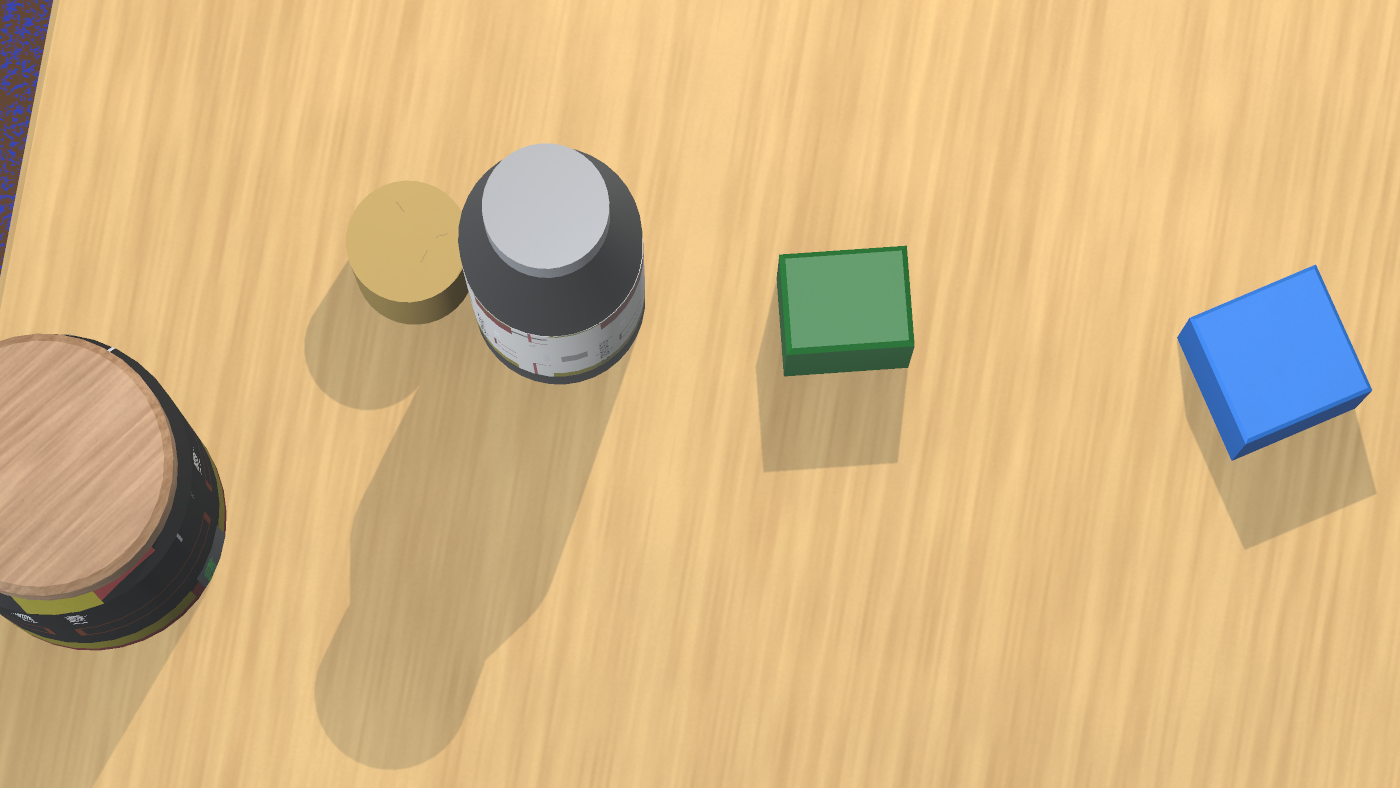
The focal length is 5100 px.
| the cylinder at (407, 252) range from camera | 1.3 meters |
| the bottle at (554, 263) distance to camera | 1.2 meters |
| straight-line distance the cylinder at (407, 252) to the block at (1274, 362) | 0.2 meters |
| camera-to-block at (1274, 362) distance | 1.3 meters |
